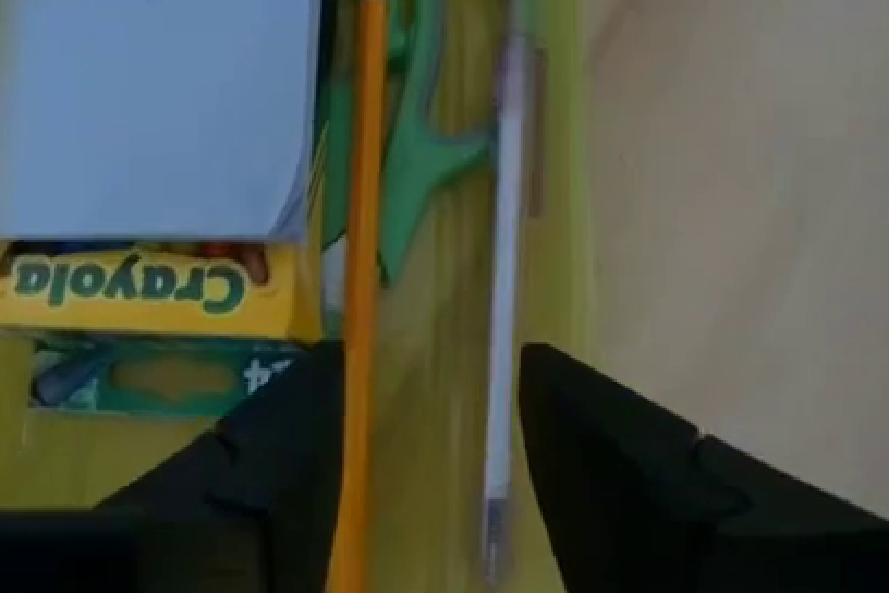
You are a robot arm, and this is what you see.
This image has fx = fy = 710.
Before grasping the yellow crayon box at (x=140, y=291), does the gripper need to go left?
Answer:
yes
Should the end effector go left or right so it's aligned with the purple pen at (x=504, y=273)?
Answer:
right
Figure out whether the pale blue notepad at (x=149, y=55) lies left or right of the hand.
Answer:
left
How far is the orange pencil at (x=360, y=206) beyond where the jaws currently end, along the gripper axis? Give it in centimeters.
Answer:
7.2cm
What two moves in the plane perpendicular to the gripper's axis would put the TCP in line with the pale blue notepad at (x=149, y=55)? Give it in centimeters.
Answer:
left by 6.1cm and up by 4.4cm
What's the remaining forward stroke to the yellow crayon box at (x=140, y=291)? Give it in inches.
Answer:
1.8in
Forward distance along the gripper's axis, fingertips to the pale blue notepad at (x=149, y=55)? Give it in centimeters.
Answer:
6.5cm
